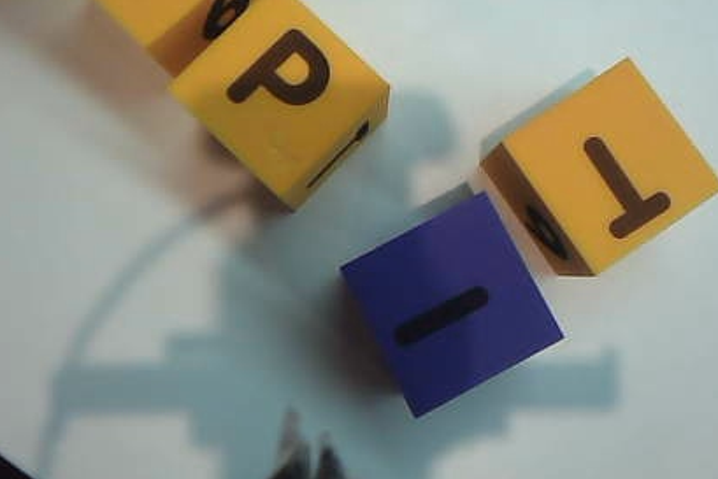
If this photo were rotated a quarter turn counterclockwise, would the blue block at pixel <455, 309> end up below or above the yellow block at pixel <604, 169>?
below
If the yellow block at pixel <604, 169> were pushed sideways until it fit snugly against the yellow-orange block at pixel <280, 90>, which way would it travel in the photo, right or left?
left
If the yellow-orange block at pixel <280, 90> shifted slightly right in the frame, would the horizontal distance between the yellow-orange block at pixel <280, 90> and the blue block at pixel <455, 309> shrink?
yes
